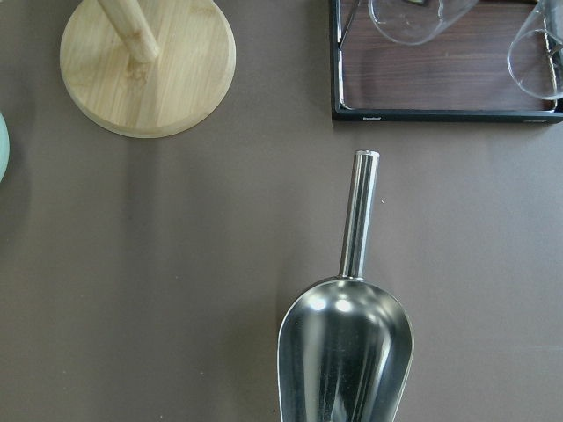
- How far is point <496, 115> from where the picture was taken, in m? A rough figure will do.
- I'd estimate 0.35 m.
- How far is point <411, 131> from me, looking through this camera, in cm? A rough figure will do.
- Its depth is about 36 cm.
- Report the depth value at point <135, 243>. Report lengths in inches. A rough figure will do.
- It's roughly 13 in from the lens.
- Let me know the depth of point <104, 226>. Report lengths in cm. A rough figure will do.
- 33 cm from the camera.
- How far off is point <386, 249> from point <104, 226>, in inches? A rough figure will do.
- About 9 in.
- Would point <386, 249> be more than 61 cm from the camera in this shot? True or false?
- false
